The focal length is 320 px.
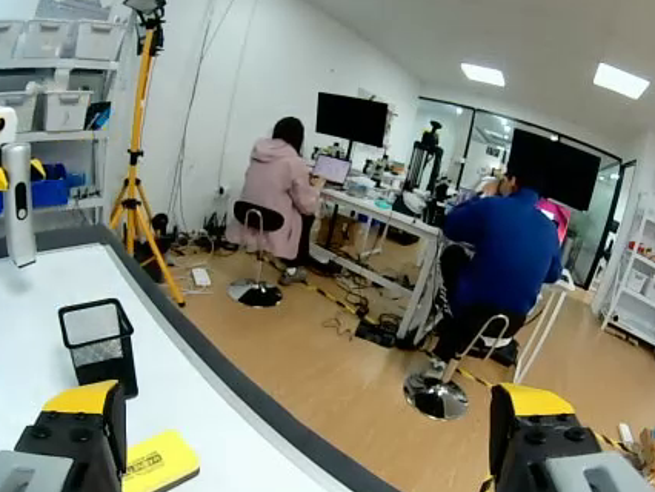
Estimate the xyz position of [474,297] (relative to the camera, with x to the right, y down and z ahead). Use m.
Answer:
(0.602, 0.208, 1.220)

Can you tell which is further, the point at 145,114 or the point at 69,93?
the point at 145,114

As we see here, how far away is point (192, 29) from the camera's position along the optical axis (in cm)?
209.5

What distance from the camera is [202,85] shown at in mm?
2391

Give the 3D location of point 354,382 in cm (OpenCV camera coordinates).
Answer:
(14.2, 68.2, 152.8)

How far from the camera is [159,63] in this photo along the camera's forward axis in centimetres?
201.0

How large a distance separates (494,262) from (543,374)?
1449mm

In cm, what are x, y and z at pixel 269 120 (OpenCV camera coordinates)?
(-58.0, -129.0, 312.1)

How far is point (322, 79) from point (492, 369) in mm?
3426

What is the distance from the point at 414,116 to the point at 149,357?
19.971 feet

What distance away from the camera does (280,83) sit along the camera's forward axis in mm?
3048

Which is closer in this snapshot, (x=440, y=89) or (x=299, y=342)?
(x=299, y=342)

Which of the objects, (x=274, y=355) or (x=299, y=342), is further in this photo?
(x=299, y=342)

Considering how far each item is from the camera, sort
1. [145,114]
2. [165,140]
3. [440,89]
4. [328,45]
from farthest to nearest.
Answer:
1. [440,89]
2. [328,45]
3. [165,140]
4. [145,114]

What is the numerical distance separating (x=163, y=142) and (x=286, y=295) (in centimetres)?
159.8

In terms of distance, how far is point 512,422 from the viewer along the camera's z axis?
0.219ft

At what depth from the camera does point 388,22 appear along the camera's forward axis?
10.252 feet

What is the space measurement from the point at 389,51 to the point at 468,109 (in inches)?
75.45

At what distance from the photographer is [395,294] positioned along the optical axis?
2645 millimetres

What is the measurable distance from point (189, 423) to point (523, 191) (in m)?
1.417

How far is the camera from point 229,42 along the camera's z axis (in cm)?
241.5

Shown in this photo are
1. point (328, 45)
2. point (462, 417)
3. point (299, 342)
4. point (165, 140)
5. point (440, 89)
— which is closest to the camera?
point (462, 417)

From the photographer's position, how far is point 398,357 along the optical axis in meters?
1.797
